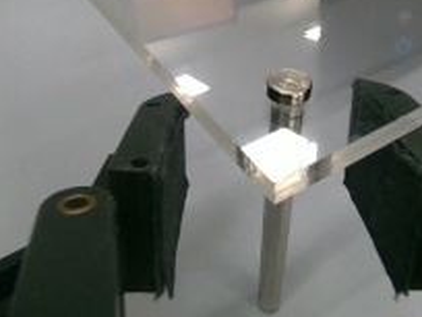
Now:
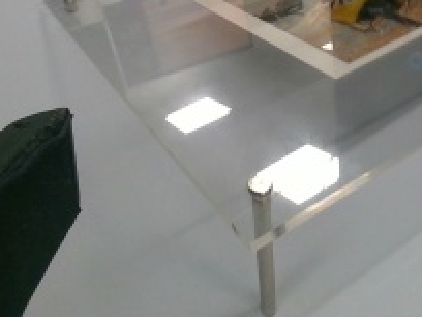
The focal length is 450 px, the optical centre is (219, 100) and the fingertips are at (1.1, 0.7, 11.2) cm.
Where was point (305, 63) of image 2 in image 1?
out of view
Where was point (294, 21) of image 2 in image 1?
out of view
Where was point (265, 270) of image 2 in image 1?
[274, 242]
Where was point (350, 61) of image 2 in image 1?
out of view
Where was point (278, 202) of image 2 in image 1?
[315, 123]
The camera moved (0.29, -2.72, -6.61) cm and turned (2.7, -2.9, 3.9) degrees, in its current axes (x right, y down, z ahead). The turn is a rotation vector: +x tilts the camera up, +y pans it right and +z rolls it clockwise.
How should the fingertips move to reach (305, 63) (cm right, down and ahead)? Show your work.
Match in image 1: out of view, so can't triangulate
Depth ≈ 20.5 cm
Right of the camera = (x − centre x) × depth / focal length = (305 − 219) × 20.5 / 450 = 3.9 cm
Down from the camera = (y − centre y) × depth / focal length = (63 − 100) × 20.5 / 450 = -1.7 cm
Offset = (right, down, depth) − fingertips = (3.9, -1.7, 20.5) − (1.1, 0.7, 11.2) = (2.8, -2.4, 9.3) cm
Between the fingers? no
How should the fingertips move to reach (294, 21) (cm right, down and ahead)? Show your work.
Match in image 1: out of view, so can't triangulate
Depth ≈ 23.8 cm
Right of the camera = (x − centre x) × depth / focal length = (294 − 219) × 23.8 / 450 = 4.0 cm
Down from the camera = (y − centre y) × depth / focal length = (21 − 100) × 23.8 / 450 = -4.2 cm
Offset = (right, down, depth) − fingertips = (4.0, -4.2, 23.8) − (1.1, 0.7, 11.2) = (2.9, -4.9, 12.6) cm
Between the fingers? no
